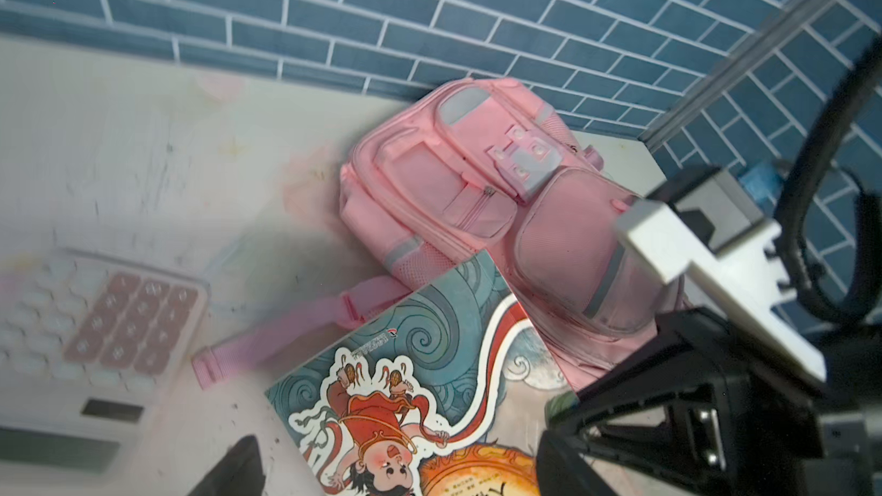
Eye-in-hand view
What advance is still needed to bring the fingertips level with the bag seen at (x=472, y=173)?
362 mm
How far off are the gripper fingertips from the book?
114 mm
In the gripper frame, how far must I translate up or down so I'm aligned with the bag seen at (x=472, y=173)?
down 42 mm
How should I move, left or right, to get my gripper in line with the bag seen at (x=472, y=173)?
right
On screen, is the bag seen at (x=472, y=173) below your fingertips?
no
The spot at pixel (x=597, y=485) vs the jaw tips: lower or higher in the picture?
lower
